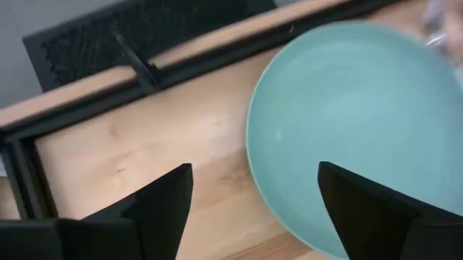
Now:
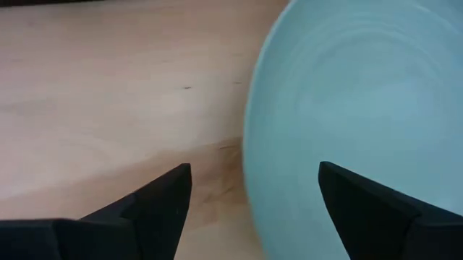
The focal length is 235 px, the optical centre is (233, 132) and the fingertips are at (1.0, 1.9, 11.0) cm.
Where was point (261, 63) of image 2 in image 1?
[254, 98]
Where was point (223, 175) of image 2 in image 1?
[243, 166]
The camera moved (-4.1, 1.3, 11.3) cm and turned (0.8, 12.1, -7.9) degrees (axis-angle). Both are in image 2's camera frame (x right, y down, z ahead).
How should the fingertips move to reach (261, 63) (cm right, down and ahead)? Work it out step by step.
Same point in image 1: (254, 98)
Lens distortion: small
Corrected for the turn = (254, 98) rotated by (-0.8, -12.1, 7.9) degrees = (209, 101)
Shift in x = 209 - 261 = -52 px
Pixels from centre = 209 - 233 = -24 px
Depth = (focal length * move right - pixels from centre * move ahead) / shift = (235 * (-4.1) - (-24) * 11.3) / (-52) = (-963.5 - (-271.2)) / (-52) = -692.3 / (-52) = 13.3 cm
Right of the camera = (x - centre x) * depth / focal length = (261 - 233) * 13.3 / 235 = 1.6 cm
Down from the camera = (y - centre y) * depth / focal length = (63 - 132) * 13.3 / 235 = -3.9 cm
Offset = (right, down, depth) - fingertips = (1.6, -3.9, 13.3) - (1.0, 1.9, 11.0) = (0.6, -5.8, 2.3) cm
Between the fingers? no
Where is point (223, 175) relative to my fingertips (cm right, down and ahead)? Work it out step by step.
Same point in image 1: (243, 166)
Lens distortion: small
Corrected for the turn = (243, 166) rotated by (-0.8, -12.1, 7.9) degrees = (188, 168)
Shift in x = 188 - 223 = -35 px
Pixels from centre = 188 - 233 = -45 px
Depth = (focal length * move right - pixels from centre * move ahead) / shift = (235 * (-4.1) - (-45) * 11.3) / (-35) = (-963.5 - (-508.5)) / (-35) = -455 / (-35) = 13.0 cm
Right of the camera = (x - centre x) * depth / focal length = (223 - 233) * 13.0 / 235 = -0.6 cm
Down from the camera = (y - centre y) * depth / focal length = (175 - 132) * 13.0 / 235 = 2.4 cm
Offset = (right, down, depth) - fingertips = (-0.6, 2.4, 13.0) - (1.0, 1.9, 11.0) = (-1.6, 0.5, 2.0) cm
Between the fingers? no
